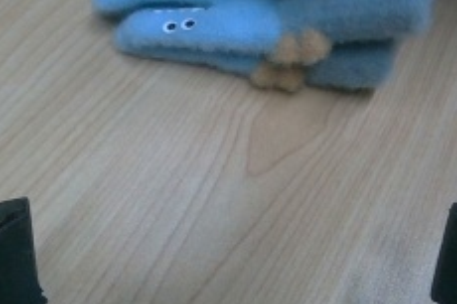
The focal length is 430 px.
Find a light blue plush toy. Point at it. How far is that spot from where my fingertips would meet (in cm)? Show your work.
Where the fingertips would meet: at (231, 233), depth ~ 11.4 cm
Light blue plush toy: at (316, 34), depth ~ 14.0 cm
Ahead = object depth - fingertip depth = 14.0 - 11.4 = 2.6 cm
Right of the fingertips ~ 3.0 cm
Down from the fingertips ~ -6.3 cm
Distance = sqrt(ahead**2 + right**2 + down**2) = sqrt(2.6**2 + 3.0**2 + (-6.3)**2) = 7.4 cm
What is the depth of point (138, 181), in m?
0.14
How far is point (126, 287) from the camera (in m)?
0.12
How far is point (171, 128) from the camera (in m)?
0.15
